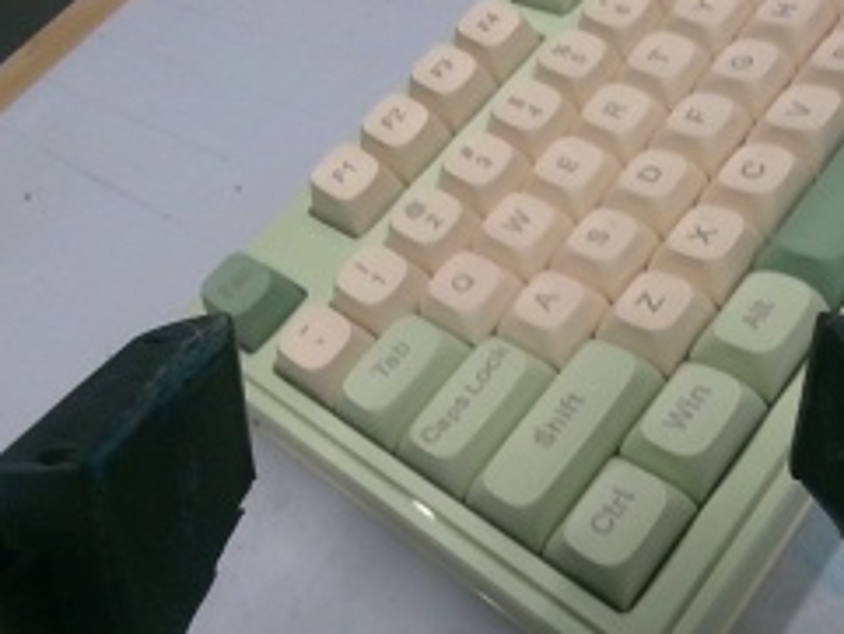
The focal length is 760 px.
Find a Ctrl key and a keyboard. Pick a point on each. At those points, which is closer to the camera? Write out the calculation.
Ctrl key: pixel (628, 516), depth ≈ 12.8 cm
Keyboard: pixel (660, 169), depth ≈ 16.3 cm
Depths: 12.8 < 16.3
Answer: Ctrl key
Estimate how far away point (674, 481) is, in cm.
13.3
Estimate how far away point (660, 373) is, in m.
0.145
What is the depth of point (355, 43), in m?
0.283
